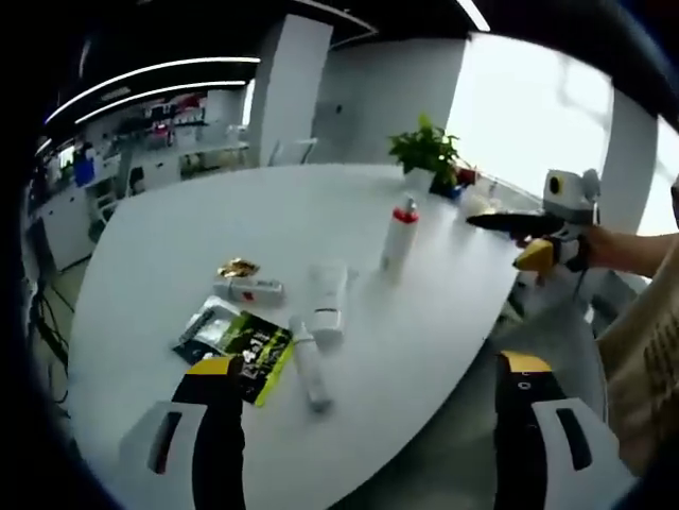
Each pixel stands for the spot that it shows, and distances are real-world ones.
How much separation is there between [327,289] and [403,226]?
6.41 inches

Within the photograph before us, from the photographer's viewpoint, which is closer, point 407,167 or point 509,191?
point 407,167

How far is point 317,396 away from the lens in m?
0.198

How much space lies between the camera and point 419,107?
2.126 meters

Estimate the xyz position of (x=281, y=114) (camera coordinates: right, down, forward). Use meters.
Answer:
(-0.965, -1.785, 2.177)

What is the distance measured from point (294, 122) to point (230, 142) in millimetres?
845

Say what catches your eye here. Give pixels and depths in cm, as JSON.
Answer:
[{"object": "potted plant", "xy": [428, 154], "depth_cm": 94.6}, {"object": "slimmer tube", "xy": [308, 366], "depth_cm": 22.7}, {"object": "white table", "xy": [170, 244], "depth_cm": 38.3}, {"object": "gold sachet", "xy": [238, 267], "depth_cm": 37.6}, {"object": "small tube", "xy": [249, 289], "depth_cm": 30.6}, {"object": "wide white tube", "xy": [328, 301], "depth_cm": 31.7}]

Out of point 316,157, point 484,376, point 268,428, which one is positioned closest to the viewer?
point 268,428

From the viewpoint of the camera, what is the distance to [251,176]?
2.902ft

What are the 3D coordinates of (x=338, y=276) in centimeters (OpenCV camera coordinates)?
(-3.9, 2.6, 39.2)

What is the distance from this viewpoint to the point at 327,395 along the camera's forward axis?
20.1 centimetres

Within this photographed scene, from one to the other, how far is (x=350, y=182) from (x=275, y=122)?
2.015 meters

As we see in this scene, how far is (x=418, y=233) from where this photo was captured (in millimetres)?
647

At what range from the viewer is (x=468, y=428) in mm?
198

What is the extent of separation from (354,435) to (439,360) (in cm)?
16.3

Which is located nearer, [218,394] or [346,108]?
[218,394]

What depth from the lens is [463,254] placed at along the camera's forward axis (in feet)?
1.941

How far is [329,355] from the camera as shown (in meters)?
0.273
